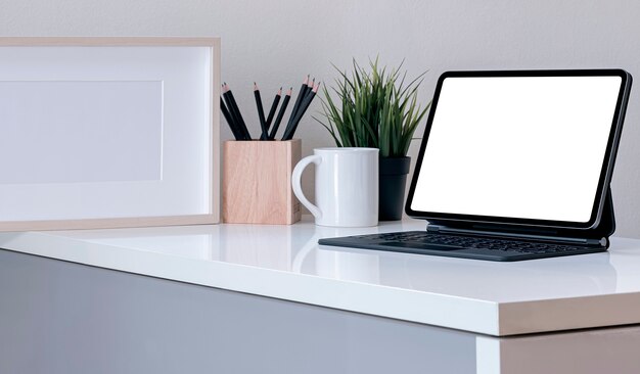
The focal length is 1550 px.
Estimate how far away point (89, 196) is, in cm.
187.2
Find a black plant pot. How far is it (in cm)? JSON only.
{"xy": [393, 187], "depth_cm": 196.5}
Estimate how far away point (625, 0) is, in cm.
241.6
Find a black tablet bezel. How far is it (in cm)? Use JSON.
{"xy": [530, 221], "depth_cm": 168.7}
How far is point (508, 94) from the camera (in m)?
1.77
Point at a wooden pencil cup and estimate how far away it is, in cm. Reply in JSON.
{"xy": [260, 182], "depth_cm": 194.4}
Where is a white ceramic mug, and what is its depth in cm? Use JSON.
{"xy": [341, 186], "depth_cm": 189.4}
